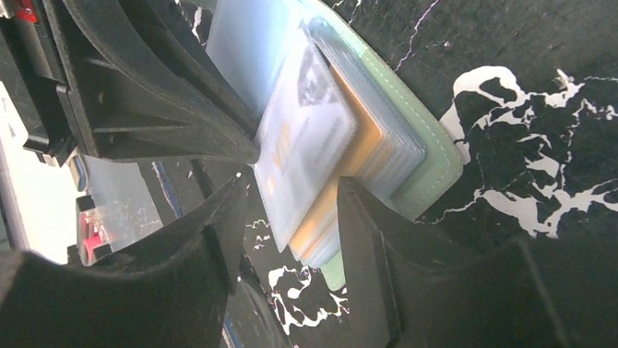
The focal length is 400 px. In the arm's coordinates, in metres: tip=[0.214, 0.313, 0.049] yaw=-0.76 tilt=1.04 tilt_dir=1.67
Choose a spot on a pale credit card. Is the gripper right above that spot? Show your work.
Pale credit card: at (308, 122)
Spot straight below the gripper: (318, 176)
Error right in the picture: about -0.009 m
Error up in the picture: about 0.019 m
Picture right, in the arm's axes = (cos(yaw), sin(yaw)) = (cos(-0.76), sin(-0.76)) = (0.725, -0.689)
Picture up, in the arm's axes = (-sin(yaw), cos(yaw)) = (0.689, 0.725)
Move = error right * picture right + error up * picture up = -0.009 * (0.725, -0.689) + 0.019 * (0.689, 0.725) = (0.007, 0.020) m
New position = tip + move = (0.214, 0.313) + (0.007, 0.020) = (0.221, 0.333) m
Distance to move = sqrt(0.007^2 + 0.020^2) = 0.021 m
Lined up (within 0.02 m)? 0.021 >= 0.02, so no
